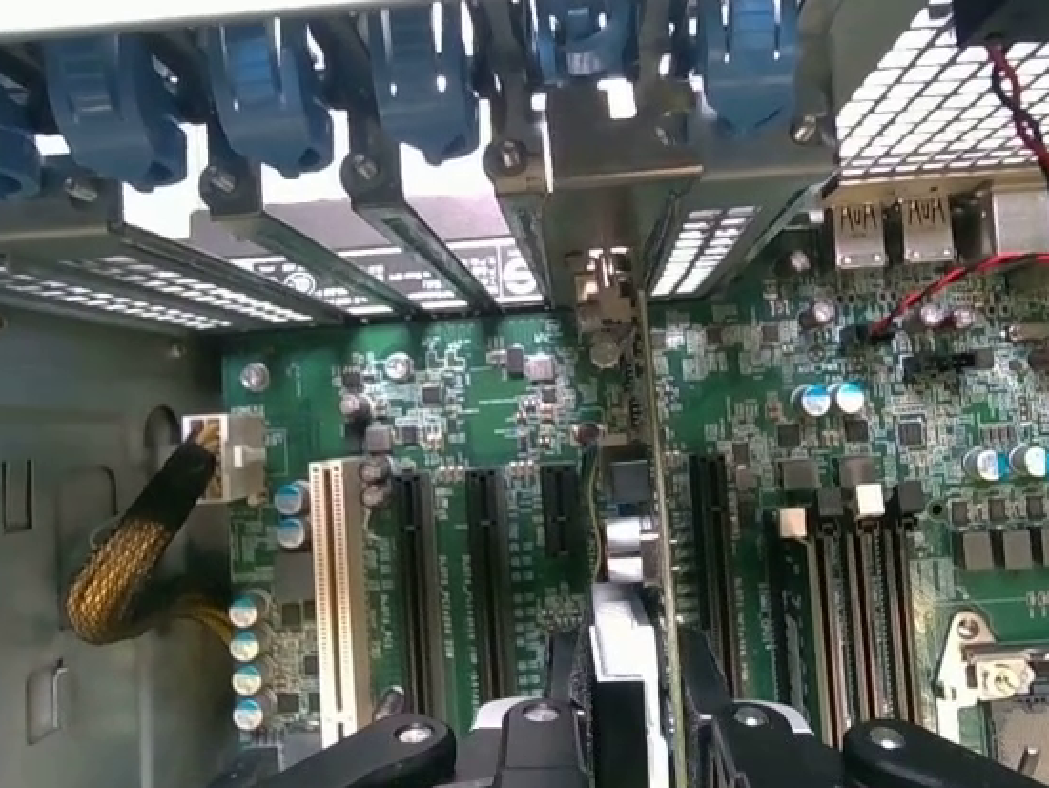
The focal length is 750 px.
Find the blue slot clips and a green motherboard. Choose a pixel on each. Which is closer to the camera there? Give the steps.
Blue slot clips: pixel (420, 79), depth ≈ 9.1 cm
Green motherboard: pixel (914, 439), depth ≈ 20.7 cm
Depths: 9.1 < 20.7
Answer: blue slot clips
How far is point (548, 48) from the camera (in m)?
0.100
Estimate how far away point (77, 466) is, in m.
0.166
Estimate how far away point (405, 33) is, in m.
0.089
